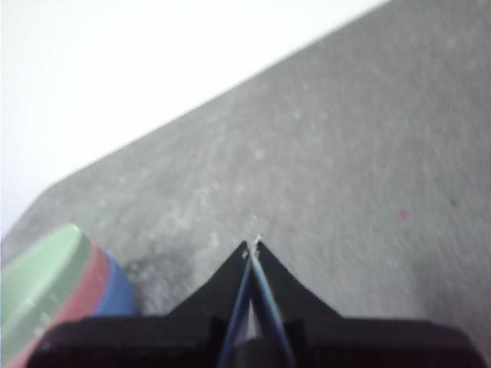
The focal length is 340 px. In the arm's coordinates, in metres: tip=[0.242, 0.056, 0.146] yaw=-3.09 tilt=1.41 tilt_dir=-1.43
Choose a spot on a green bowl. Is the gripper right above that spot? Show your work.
Green bowl: at (26, 277)
Spot straight below the gripper: below the image
Offset right in the image ≈ -0.294 m
Offset up in the image ≈ 0.158 m
Image right, in the arm's axes = (cos(yaw), sin(yaw)) = (cos(-3.09), sin(-3.09)) = (-0.999, -0.052)
Image up, in the arm's axes = (-sin(yaw), cos(yaw)) = (0.052, -0.999)
Move = offset right × image right + offset up × image up = -0.294 × (-0.999, -0.052) + 0.158 × (0.052, -0.999) = (0.302, -0.143) m
New position = tip + move = (0.242, 0.056) + (0.302, -0.143) = (0.544, -0.087) m
Length of the move = √(0.302² + (-0.143)²) = 0.334 m
Lined up (within 0.02 m)? 0.334 ≥ 0.02, so no
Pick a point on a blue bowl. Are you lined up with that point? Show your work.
Blue bowl: at (116, 302)
Spot straight below the gripper: below the image
Offset right in the image ≈ -0.182 m
Offset up in the image ≈ 0.110 m
Image right, in the arm's axes = (cos(yaw), sin(yaw)) = (cos(-3.09), sin(-3.09)) = (-0.999, -0.052)
Image up, in the arm's axes = (-sin(yaw), cos(yaw)) = (0.052, -0.999)
Move = offset right × image right + offset up × image up = -0.182 × (-0.999, -0.052) + 0.110 × (0.052, -0.999) = (0.188, -0.100) m
New position = tip + move = (0.242, 0.056) + (0.188, -0.100) = (0.430, -0.044) m
Length of the move = √(0.188² + (-0.100)²) = 0.213 m
Lined up (within 0.02 m)? 0.213 ≥ 0.02, so no
